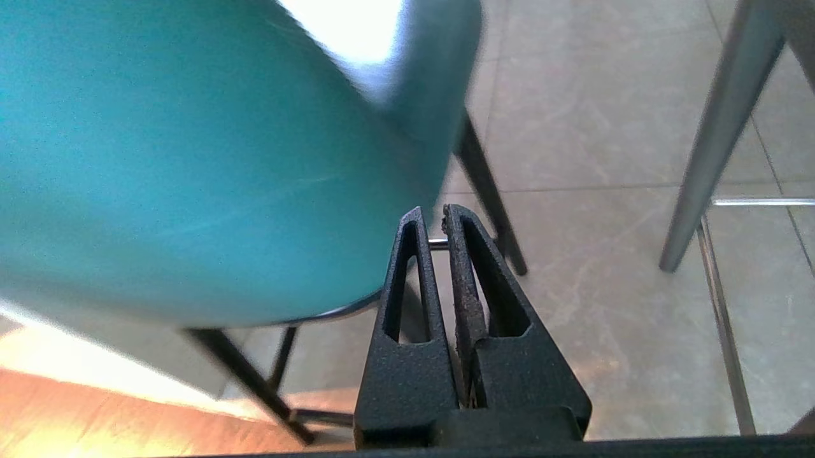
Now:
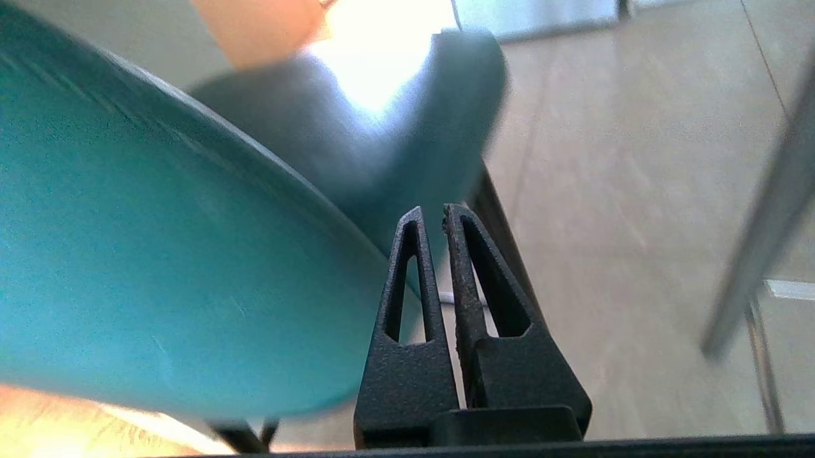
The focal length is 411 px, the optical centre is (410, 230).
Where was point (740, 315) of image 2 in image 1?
[693, 232]
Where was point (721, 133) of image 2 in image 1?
[670, 72]
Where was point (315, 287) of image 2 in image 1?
[373, 183]
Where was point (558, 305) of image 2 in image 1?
[532, 241]
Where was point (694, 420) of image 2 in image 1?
[656, 326]
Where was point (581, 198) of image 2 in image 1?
[546, 142]
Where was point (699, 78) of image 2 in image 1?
[648, 21]
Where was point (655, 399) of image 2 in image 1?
[623, 313]
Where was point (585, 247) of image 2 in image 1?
[553, 187]
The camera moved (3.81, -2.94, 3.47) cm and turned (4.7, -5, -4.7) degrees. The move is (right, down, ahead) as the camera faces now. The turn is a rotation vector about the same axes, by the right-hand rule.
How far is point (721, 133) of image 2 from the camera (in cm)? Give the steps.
Match in image 1: (670, 72)
Lens distortion: small
Without the rotation = (670, 72) rotated by (-4.7, 5, 4.7) degrees = (727, 125)
Parallax in y = 125 - 133 = -8 px, too small to triangulate
Depth by eye ≈ 103.3 cm
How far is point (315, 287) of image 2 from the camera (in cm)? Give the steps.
Match in image 1: (373, 183)
Lens distortion: small
Without the rotation = (373, 183) rotated by (-4.7, 5, 4.7) degrees = (412, 216)
Parallax in x = 412 - 315 = 97 px
Pixels from centre = 412 - 410 = 2 px
Depth = (focal length · move right - pixels from centre · move ahead) / parallax = (411 · 3.81 - 2 · 3.47) / 97 = (1565.91 - 6.94) / 97 = 1558.97 / 97 = 16.1 cm
